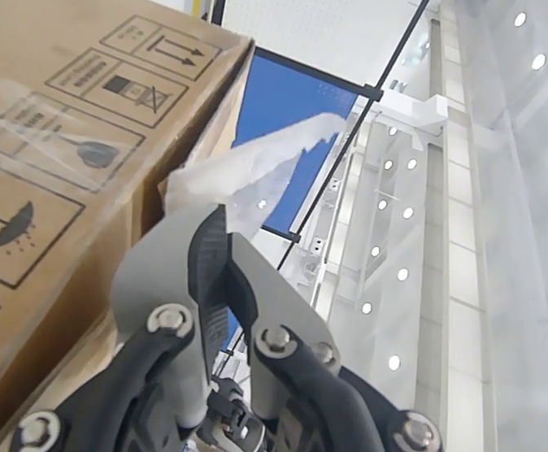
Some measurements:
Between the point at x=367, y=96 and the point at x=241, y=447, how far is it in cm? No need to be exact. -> 237
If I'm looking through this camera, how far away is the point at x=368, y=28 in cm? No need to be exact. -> 214
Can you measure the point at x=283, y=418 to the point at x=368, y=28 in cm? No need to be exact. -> 238
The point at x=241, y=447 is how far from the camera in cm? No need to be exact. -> 29
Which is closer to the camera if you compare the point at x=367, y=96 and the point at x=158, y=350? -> point at x=158, y=350
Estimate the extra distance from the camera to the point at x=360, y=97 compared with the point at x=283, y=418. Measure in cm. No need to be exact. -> 234
